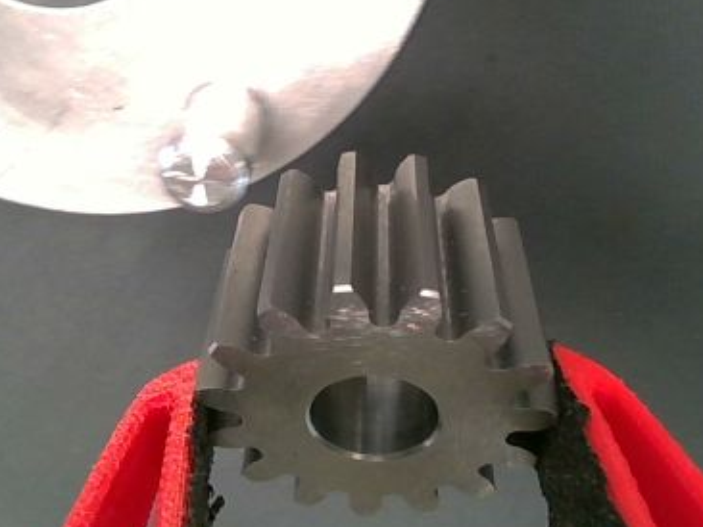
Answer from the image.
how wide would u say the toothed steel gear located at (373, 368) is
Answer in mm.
37 mm
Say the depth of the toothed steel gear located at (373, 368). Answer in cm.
8.2 cm
